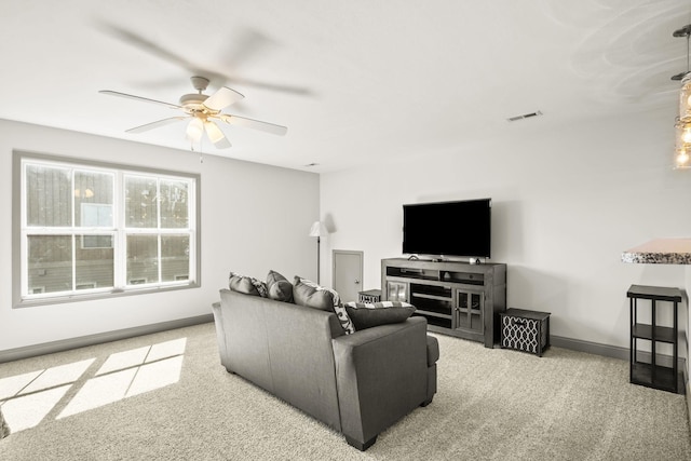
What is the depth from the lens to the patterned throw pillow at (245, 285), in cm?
307.2
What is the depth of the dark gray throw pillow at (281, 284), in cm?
279.1
